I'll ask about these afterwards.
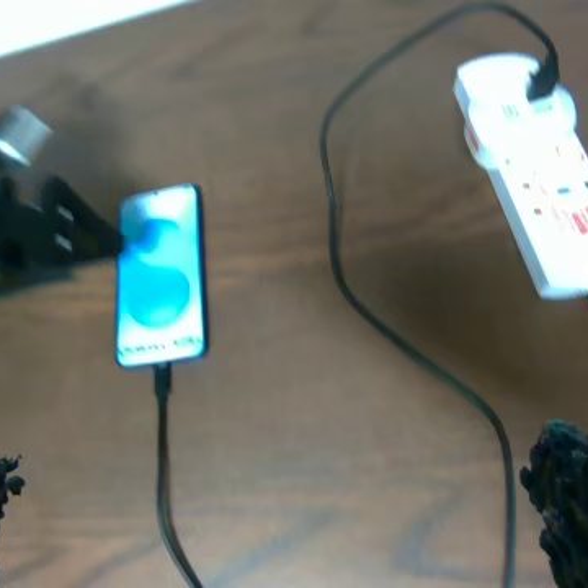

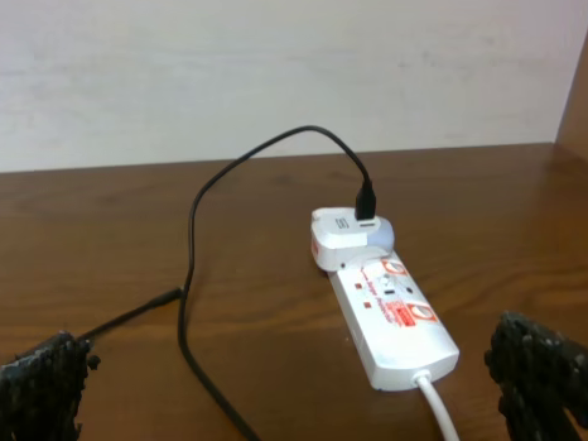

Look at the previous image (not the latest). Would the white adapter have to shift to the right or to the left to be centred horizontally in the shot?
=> left
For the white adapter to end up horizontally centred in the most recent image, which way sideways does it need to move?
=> left
